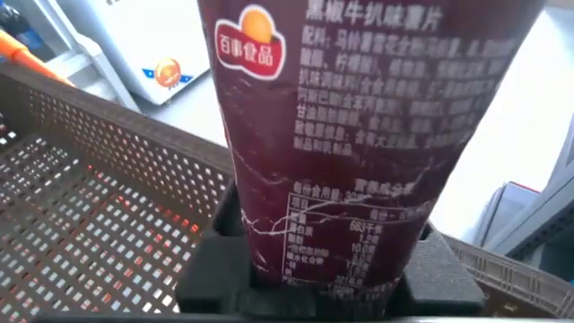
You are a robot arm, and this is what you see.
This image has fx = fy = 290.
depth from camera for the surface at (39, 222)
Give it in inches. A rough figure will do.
11 in.
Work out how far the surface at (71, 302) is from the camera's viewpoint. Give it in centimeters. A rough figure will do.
23 cm.
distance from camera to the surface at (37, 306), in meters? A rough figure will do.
0.23 m.
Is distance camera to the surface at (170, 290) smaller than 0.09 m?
No.
